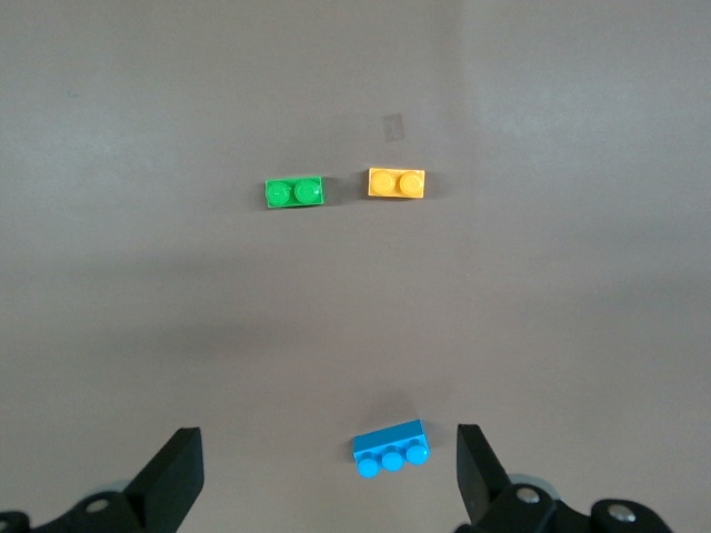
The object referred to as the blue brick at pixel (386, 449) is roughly 3.6 inches long.
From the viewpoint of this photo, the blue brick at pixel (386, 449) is 21.3 inches away.
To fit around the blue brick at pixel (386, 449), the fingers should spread 2.1 inches.
